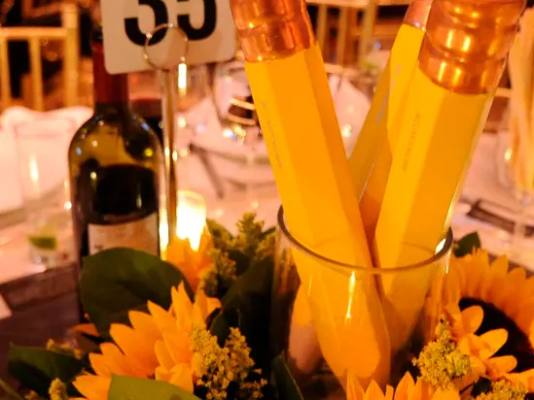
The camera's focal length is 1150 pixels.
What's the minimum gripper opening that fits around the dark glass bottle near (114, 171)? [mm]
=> About 84 mm
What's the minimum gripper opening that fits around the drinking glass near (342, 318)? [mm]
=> About 142 mm
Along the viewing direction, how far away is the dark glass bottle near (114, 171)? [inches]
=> About 42.2 in
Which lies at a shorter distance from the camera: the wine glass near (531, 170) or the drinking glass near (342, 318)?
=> The drinking glass
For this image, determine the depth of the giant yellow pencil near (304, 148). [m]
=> About 0.796 m
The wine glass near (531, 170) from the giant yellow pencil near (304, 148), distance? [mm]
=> About 528 mm
